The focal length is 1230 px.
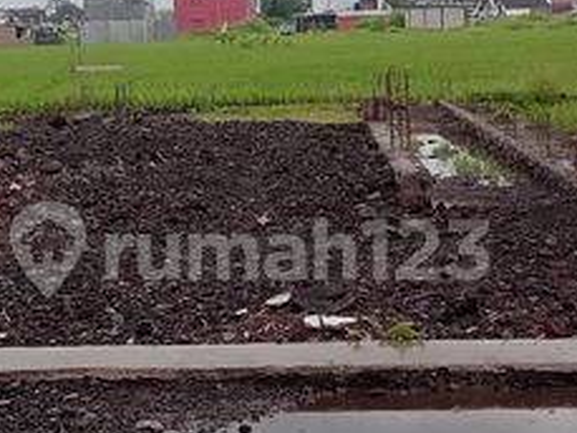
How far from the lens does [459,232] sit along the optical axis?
397 inches

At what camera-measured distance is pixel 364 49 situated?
147 feet

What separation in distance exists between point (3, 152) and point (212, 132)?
4.26 meters

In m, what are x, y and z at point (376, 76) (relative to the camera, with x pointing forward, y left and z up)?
(29.64, -2.10, 3.34)

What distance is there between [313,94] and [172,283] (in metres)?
18.1

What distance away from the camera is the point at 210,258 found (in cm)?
971

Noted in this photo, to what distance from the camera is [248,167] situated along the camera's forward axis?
50.3ft

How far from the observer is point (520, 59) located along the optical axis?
115 ft

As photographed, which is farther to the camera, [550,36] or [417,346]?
[550,36]

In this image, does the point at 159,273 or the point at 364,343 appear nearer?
the point at 364,343

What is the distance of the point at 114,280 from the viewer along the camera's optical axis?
898 cm

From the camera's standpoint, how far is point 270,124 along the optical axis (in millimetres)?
20314

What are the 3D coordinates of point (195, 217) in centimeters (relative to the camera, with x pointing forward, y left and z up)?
(1147, 87, -1)

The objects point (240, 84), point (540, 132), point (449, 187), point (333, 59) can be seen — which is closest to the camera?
point (449, 187)

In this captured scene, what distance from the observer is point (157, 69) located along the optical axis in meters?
35.6

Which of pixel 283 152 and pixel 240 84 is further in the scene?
pixel 240 84

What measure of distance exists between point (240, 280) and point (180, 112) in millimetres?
15851

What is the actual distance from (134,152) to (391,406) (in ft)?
33.7

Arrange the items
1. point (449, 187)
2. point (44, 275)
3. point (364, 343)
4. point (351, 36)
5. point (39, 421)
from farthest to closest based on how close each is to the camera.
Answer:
point (351, 36), point (449, 187), point (44, 275), point (364, 343), point (39, 421)

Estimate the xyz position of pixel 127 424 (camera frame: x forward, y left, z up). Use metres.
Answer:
(5.82, 0.77, -0.99)

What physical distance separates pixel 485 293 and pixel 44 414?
3.24 meters

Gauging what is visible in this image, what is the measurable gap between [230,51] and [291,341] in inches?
1578

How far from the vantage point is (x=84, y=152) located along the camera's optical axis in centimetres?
1565
